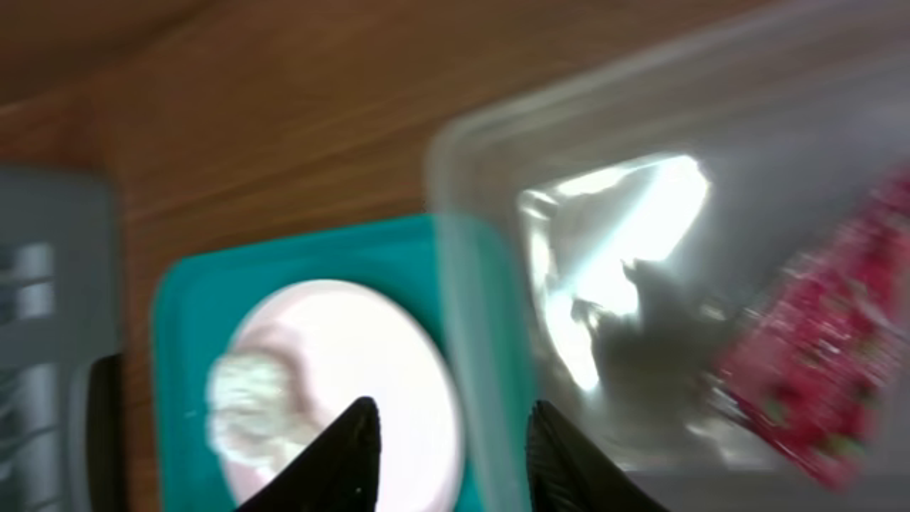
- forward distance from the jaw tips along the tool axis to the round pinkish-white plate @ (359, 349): 17.9 centimetres
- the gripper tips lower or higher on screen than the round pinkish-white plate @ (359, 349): lower
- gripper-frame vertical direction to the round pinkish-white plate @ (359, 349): down
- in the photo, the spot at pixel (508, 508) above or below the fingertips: below
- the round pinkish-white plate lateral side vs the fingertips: left
